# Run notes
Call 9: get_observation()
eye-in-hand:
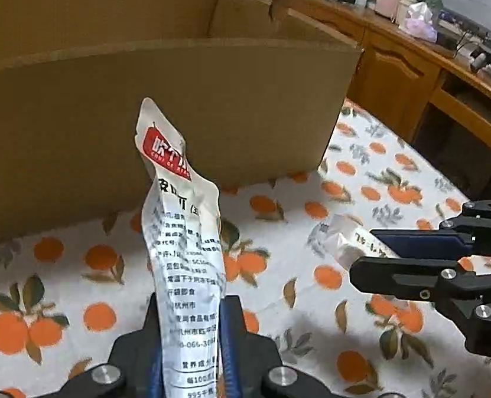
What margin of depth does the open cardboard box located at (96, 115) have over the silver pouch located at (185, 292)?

2.8 inches

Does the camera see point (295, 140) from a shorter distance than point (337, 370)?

No

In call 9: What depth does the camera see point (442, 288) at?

5.3 inches

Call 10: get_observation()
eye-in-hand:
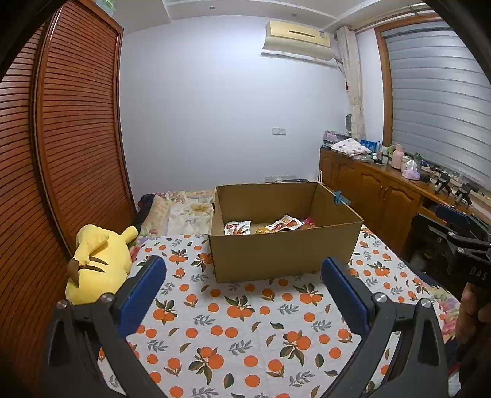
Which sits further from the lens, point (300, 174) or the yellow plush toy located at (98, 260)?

Point (300, 174)

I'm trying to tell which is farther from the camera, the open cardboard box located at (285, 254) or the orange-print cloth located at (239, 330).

The open cardboard box

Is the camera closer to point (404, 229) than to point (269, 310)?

No

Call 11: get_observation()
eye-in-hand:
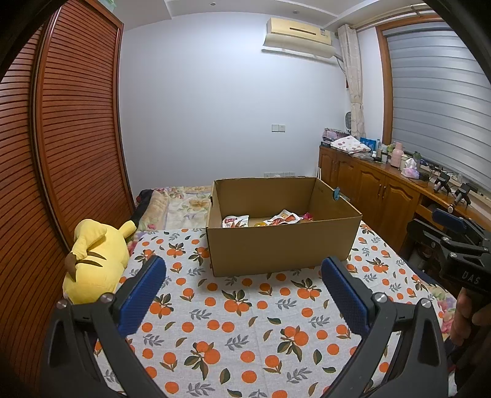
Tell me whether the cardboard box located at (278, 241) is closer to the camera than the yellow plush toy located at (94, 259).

Yes

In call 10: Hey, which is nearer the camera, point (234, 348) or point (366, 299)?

Point (366, 299)

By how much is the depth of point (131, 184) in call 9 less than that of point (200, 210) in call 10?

40.6 inches

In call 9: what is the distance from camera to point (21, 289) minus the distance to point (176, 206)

2.0 inches

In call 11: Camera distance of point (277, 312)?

10.9 inches

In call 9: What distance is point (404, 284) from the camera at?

5.8 inches

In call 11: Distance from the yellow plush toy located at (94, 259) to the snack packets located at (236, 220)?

18.5 inches

